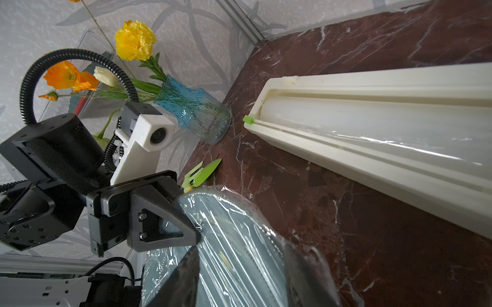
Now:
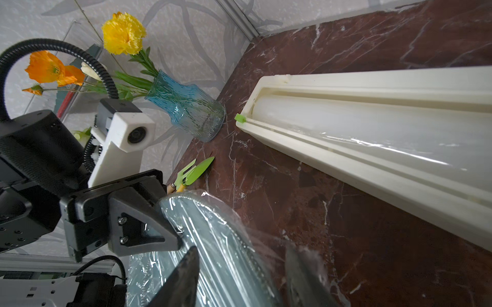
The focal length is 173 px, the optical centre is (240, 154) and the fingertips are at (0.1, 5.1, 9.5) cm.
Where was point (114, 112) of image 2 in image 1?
[139, 114]
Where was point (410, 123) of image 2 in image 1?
[421, 119]
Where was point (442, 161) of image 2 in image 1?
[454, 155]
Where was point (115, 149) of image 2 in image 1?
[138, 148]
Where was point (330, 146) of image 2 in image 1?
[340, 144]
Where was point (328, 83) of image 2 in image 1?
[336, 83]
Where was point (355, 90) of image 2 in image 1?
[363, 89]
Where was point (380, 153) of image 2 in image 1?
[391, 149]
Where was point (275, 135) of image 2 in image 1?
[284, 135]
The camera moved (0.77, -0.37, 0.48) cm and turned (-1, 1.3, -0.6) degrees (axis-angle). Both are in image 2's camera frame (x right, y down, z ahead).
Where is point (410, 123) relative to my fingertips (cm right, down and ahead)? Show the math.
Match in image 1: (421, 119)
Lens distortion: small
Without the rotation = (421, 119) rotated by (1, -1.3, 0.6) degrees = (414, 119)
Shift in x = 414 − 410 = 4 px, too small to triangulate
Estimated depth ≈ 12.8 cm
Right of the camera ≈ 12.7 cm
Down from the camera ≈ -2.2 cm
Offset = (right, down, depth) − fingertips = (12.7, -2.2, 12.8) − (0.1, 5.1, 9.5) = (12.6, -7.3, 3.3) cm
Between the fingers? no
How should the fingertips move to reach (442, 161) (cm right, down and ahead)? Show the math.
Match in image 1: (454, 155)
Lens distortion: small
Without the rotation = (454, 155) rotated by (1, -1.3, 0.6) degrees = (444, 154)
Shift in y = 154 − 161 = -7 px, too small to triangulate
Estimated depth ≈ 10.5 cm
Right of the camera = (x − centre x) × depth / focal length = (442 − 240) × 10.5 / 173 = 12.3 cm
Down from the camera = (y − centre y) × depth / focal length = (161 − 154) × 10.5 / 173 = 0.4 cm
Offset = (right, down, depth) − fingertips = (12.3, 0.4, 10.5) − (0.1, 5.1, 9.5) = (12.2, -4.7, 1.0) cm
Between the fingers? no
